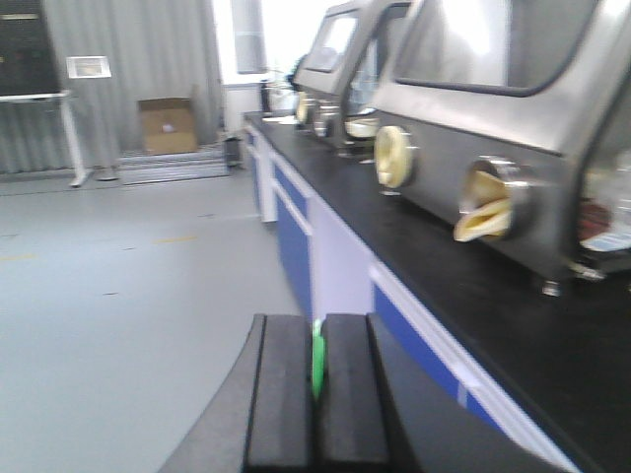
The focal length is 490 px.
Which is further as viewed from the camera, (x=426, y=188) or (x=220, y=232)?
(x=220, y=232)

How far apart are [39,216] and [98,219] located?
48.6 cm

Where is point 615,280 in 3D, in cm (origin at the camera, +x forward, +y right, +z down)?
(81.5, 49.8, 9.8)

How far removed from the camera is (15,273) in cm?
269.0

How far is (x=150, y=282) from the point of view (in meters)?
2.54

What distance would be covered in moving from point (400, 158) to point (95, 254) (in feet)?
7.78

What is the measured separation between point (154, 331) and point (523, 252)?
169.9cm

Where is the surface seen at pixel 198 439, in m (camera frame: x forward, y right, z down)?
(0.073, -0.017, 0.033)

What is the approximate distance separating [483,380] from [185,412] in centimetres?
122.3

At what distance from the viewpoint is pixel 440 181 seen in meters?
1.02

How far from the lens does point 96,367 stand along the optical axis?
186.4cm

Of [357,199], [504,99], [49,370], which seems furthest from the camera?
[49,370]

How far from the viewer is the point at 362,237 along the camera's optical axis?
1057mm

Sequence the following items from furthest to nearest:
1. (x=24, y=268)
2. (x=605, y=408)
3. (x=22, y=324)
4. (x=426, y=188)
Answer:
1. (x=24, y=268)
2. (x=22, y=324)
3. (x=426, y=188)
4. (x=605, y=408)

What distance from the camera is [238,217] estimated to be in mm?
3509

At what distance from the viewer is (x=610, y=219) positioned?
2.825 feet

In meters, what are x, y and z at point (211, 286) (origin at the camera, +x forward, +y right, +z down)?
(2.480, -0.525, 0.331)

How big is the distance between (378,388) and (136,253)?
3033 millimetres

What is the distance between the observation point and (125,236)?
3198mm

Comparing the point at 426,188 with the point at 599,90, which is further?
the point at 426,188

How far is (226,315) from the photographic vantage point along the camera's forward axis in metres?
2.20

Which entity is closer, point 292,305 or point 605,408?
point 605,408

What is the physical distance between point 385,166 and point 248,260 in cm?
170.2
